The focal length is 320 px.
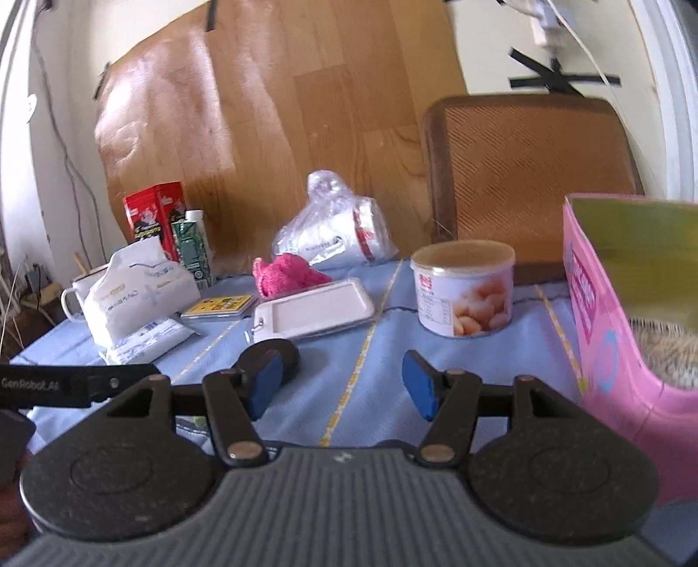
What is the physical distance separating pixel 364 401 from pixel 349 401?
0.034 ft

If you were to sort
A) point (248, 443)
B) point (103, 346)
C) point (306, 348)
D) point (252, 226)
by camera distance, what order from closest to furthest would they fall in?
point (248, 443) → point (306, 348) → point (103, 346) → point (252, 226)

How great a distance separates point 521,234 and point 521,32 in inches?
13.21

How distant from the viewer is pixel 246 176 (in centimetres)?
54.0

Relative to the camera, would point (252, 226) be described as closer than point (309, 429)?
No

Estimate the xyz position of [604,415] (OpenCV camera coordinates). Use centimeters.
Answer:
(11.3, 5.8, 9.5)

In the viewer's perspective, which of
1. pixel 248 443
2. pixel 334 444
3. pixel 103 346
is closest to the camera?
pixel 248 443

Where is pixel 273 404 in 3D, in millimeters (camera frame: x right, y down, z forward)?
(-44, 82, 200)

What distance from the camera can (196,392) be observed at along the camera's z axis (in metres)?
0.082

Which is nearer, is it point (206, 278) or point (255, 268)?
point (255, 268)

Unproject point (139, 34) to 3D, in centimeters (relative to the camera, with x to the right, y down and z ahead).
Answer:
(-44.1, -54.1, 45.5)

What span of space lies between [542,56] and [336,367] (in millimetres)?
540

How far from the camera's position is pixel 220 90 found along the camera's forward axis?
0.482 metres

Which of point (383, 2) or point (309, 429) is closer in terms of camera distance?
point (309, 429)

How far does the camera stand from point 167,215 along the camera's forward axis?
1.560 ft

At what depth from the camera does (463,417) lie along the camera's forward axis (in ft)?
0.224

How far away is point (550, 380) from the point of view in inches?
6.25

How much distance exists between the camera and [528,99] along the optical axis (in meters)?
0.371

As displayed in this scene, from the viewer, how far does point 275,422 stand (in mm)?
184

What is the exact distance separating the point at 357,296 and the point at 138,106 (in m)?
0.613

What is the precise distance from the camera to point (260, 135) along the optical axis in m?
0.505

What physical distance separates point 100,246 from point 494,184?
879 millimetres

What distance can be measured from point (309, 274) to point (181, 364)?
17.4 centimetres
